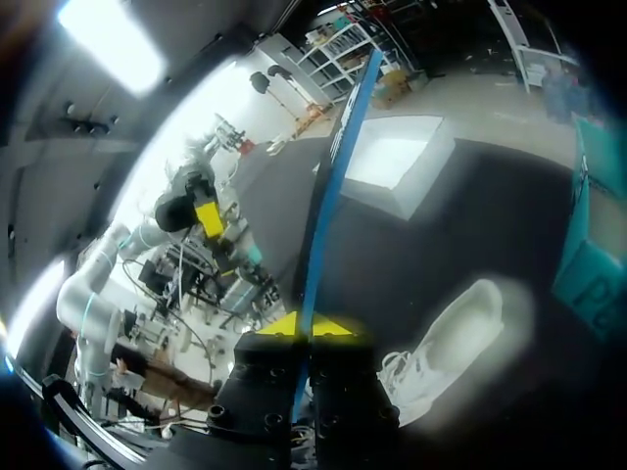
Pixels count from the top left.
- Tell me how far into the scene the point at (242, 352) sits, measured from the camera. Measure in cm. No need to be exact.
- Around 7 cm.
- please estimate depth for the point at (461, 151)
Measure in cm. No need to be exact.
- It's 40 cm away.
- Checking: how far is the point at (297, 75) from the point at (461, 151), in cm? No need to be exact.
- approx 489 cm
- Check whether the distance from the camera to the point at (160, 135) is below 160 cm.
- No
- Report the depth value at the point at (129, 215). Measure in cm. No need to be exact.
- Around 332 cm.
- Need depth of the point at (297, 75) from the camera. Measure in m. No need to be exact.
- The depth is 3.73 m.
